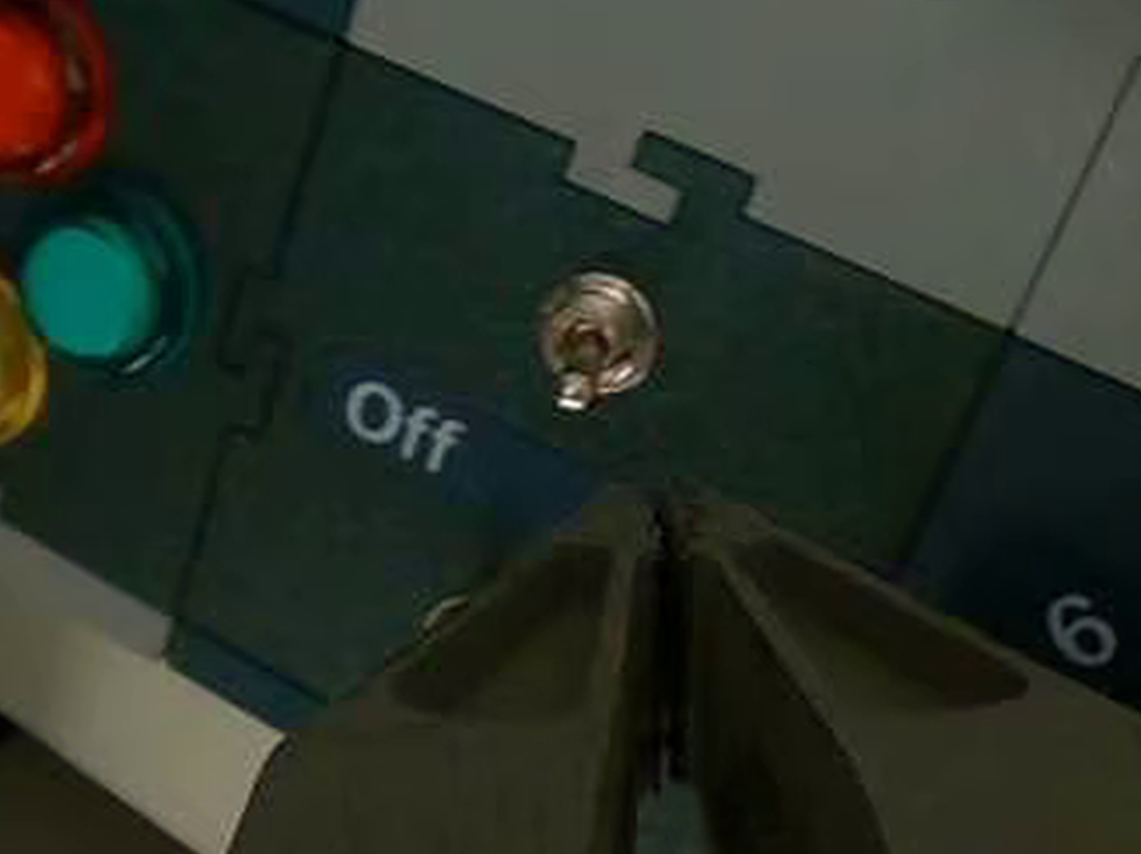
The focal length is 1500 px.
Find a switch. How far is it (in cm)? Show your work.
Location: (596, 337)
Edges: (569, 277), (621, 392)
Size in the image = √((621 - 569)² + (392 - 277)²) = 126 px
Actual size ≈ 1.7 cm
Distance = focal length · actual size / size in the image = 1500 · 1.7 / 126 = 20.2 cm
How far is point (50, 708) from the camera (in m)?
0.367
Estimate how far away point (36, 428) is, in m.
0.243
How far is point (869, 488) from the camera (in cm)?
19.8
